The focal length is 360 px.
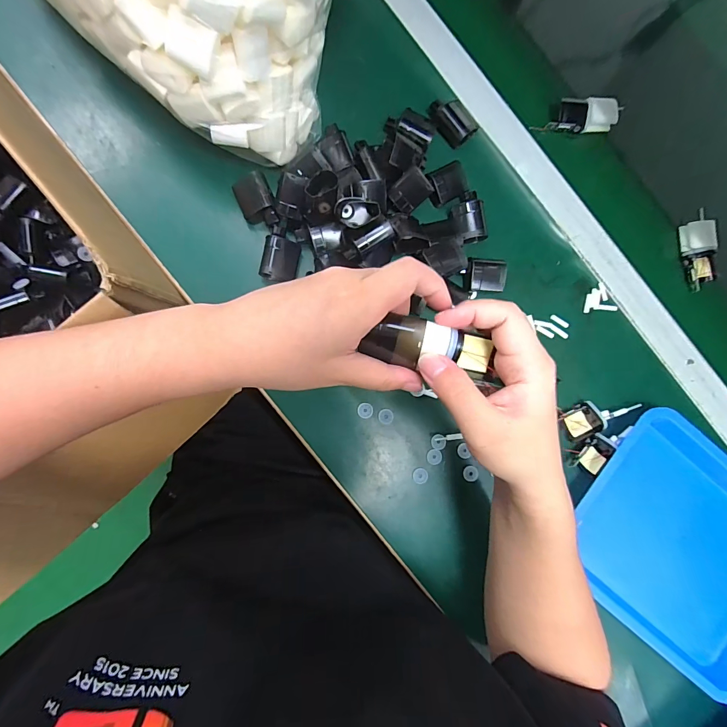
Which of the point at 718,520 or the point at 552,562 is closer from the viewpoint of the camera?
the point at 552,562

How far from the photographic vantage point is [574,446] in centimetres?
42.9

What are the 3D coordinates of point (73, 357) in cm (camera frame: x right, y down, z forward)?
(-15.6, -0.3, 19.7)

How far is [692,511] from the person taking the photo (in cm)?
47.9

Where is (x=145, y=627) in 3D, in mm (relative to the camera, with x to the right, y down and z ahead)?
(-128, 155, 214)

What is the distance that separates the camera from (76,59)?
0.396m

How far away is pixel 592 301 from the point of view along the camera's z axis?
44.7 centimetres

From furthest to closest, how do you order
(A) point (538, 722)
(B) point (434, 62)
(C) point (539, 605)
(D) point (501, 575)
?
(B) point (434, 62)
(D) point (501, 575)
(C) point (539, 605)
(A) point (538, 722)

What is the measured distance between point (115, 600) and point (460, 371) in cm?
27.4

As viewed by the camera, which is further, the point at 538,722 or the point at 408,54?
the point at 408,54

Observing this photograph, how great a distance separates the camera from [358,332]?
0.218m

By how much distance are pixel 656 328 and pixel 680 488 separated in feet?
0.706

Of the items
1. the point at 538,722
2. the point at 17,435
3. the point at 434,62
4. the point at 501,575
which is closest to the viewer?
the point at 17,435

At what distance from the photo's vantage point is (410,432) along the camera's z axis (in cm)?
41.1

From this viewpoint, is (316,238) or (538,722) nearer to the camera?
(538,722)

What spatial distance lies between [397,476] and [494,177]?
0.367 meters

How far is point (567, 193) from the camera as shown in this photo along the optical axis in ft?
1.482

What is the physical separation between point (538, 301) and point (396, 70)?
0.324 m

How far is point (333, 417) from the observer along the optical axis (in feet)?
1.334

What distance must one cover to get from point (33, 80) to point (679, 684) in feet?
3.170

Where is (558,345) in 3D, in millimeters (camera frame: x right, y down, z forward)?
(235, -22, 438)

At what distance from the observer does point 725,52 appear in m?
0.732

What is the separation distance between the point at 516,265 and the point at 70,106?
523 mm
